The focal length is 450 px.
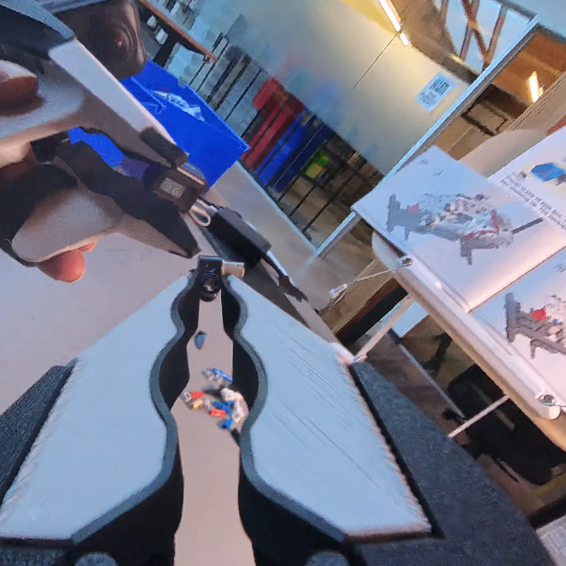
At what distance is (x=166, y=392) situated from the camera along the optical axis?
0.093 m

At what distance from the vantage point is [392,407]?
8.8 centimetres

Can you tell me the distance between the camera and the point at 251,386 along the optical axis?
0.099 meters

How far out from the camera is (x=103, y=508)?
60 mm

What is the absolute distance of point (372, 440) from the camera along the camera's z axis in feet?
0.261

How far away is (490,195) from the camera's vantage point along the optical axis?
0.555 metres

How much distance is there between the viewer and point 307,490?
6.8 centimetres

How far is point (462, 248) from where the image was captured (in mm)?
531
